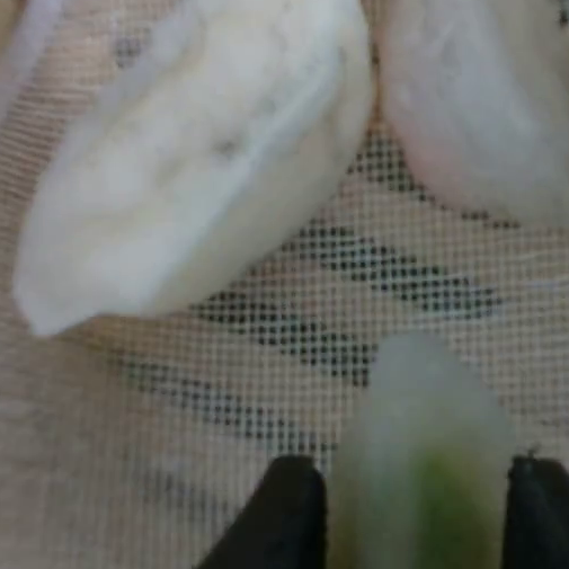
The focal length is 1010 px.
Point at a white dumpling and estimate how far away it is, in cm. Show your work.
Position in the image: (202, 160)
Edge pixels: (125, 71), (301, 227)
Size in the image = √((301 - 125)² + (227 - 71)²) = 235 px
Real size ≈ 3.2 cm
Depth = focal length × real size / size in the image = 1010 × 3.2 / 235 = 13.8 cm
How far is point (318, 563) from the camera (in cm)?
10.5
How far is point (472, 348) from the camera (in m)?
0.134
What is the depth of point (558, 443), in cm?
13.2
